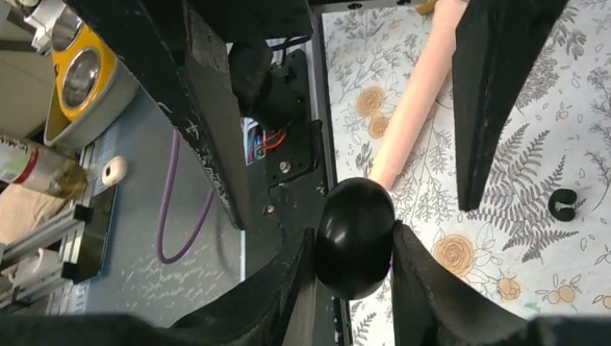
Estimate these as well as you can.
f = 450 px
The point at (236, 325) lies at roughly 7.0 cm from the camera.
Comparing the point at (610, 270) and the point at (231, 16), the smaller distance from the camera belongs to the point at (231, 16).
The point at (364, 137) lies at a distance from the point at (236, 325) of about 45.3 cm.
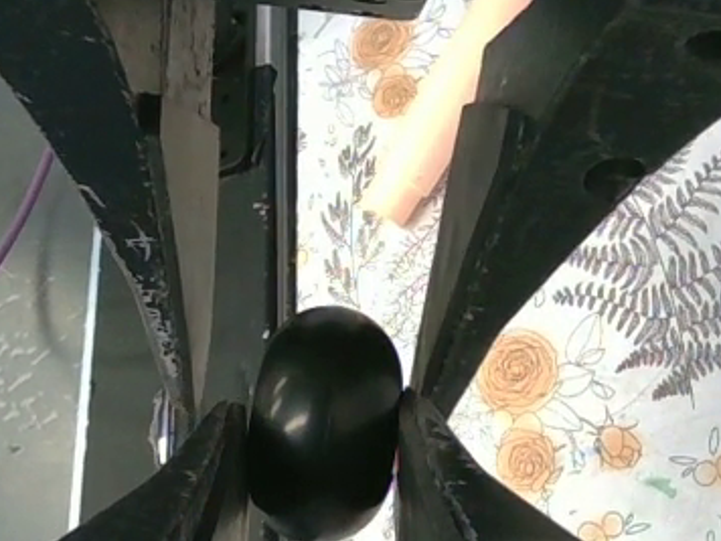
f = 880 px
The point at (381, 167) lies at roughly 44.5 cm from the camera.
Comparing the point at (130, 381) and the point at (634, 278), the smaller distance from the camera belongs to the point at (634, 278).
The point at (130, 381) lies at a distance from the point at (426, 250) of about 18.6 cm.
